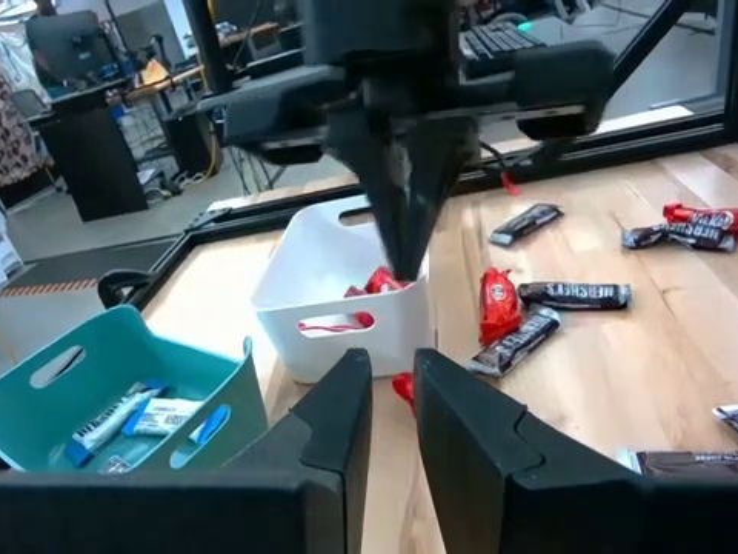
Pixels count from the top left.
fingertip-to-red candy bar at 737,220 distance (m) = 0.44
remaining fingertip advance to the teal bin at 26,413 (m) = 0.24
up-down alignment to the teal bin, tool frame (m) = down: 0.18
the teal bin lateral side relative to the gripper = left
